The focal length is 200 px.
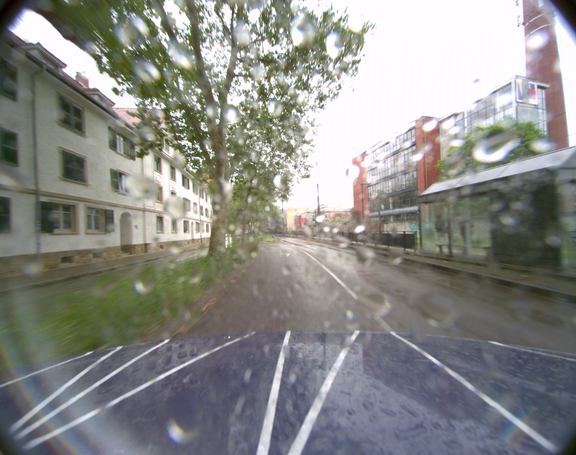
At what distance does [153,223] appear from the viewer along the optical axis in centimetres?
1850

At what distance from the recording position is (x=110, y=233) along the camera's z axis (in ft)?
45.2

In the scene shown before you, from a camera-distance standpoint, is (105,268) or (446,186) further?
(105,268)

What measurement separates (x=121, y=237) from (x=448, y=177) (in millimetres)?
36671

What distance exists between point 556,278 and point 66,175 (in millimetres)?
20012

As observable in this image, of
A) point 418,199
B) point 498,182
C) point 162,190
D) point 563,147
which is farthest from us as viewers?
point 563,147

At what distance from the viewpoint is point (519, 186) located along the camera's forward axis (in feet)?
18.1

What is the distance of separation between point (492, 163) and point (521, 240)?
22.4 m

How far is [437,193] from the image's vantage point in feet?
27.5

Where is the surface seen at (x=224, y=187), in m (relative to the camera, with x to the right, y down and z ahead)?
(-2.84, -1.87, 8.90)

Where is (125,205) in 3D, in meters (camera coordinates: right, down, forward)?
(-12.37, -1.81, 15.33)

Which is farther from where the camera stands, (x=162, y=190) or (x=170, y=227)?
(x=170, y=227)

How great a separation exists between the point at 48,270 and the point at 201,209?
2473 centimetres

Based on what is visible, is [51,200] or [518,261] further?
[51,200]

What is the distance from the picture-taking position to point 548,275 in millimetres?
5032

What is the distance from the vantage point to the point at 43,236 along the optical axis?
9.92m

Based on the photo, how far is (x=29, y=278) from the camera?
344 inches

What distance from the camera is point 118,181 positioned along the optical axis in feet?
48.0

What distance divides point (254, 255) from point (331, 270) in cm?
570

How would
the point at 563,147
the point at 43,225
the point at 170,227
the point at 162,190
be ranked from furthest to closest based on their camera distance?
the point at 563,147 > the point at 170,227 > the point at 162,190 > the point at 43,225

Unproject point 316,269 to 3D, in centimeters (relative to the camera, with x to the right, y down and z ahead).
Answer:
(113, 164, 830)

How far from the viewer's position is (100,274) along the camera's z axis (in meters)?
9.76

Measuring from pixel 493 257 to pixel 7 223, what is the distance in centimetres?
1838
